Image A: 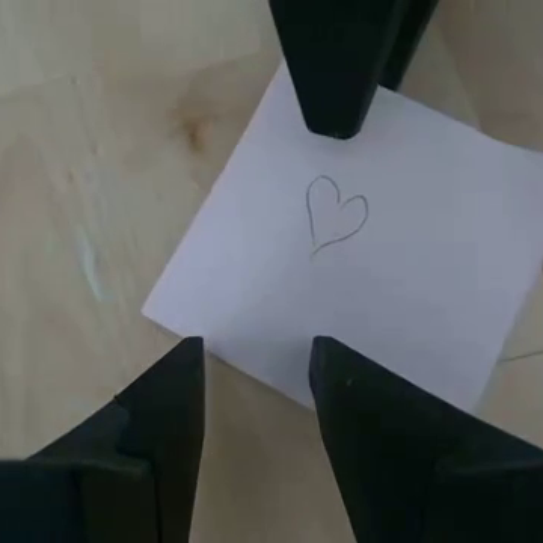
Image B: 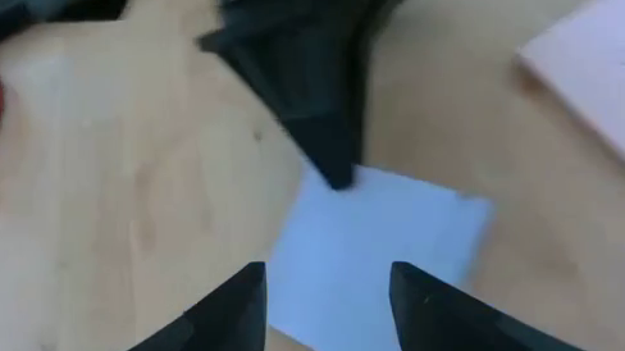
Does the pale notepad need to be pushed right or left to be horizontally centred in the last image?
left
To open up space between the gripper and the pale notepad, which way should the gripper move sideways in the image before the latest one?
left
